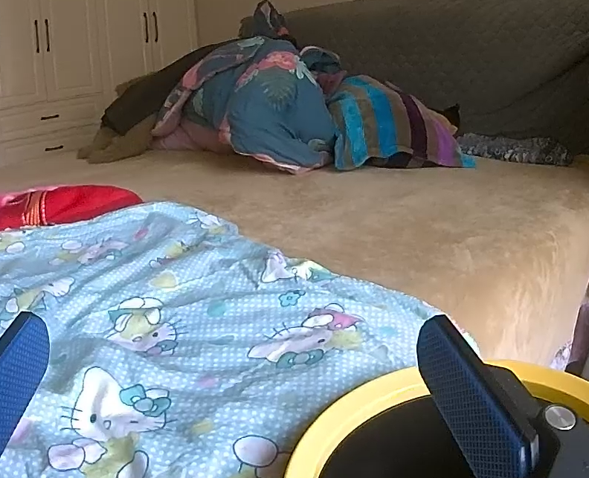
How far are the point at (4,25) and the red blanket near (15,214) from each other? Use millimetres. About 2247 mm, straight-line.
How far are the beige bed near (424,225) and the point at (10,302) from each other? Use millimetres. About 669 mm, straight-line.
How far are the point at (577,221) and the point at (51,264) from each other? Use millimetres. About 957 mm, straight-line.
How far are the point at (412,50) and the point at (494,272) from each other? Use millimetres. About 1378 mm, straight-line.
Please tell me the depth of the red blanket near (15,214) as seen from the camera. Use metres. The camera is 0.794 m from the red blanket near (15,214).
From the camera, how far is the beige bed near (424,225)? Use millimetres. Around 801 mm.
